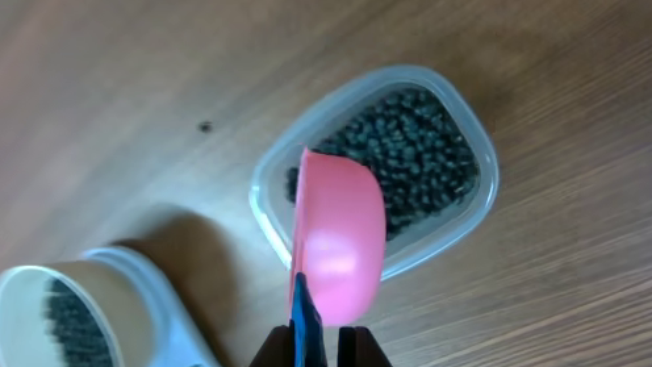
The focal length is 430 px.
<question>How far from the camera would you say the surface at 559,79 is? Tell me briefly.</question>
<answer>Measured from the camera, the surface at 559,79 is 29.2 centimetres away.</answer>
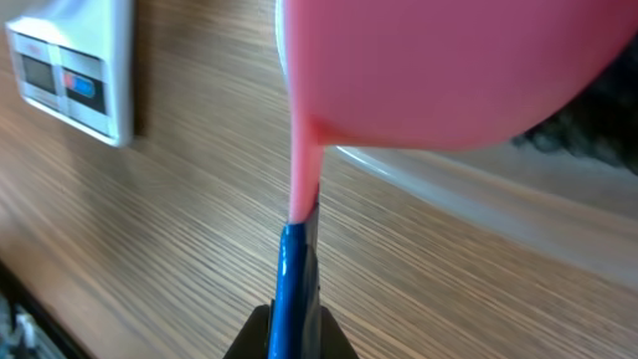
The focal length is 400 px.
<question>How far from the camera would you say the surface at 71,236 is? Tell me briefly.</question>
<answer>Measured from the camera, the surface at 71,236 is 37.9 centimetres away.</answer>
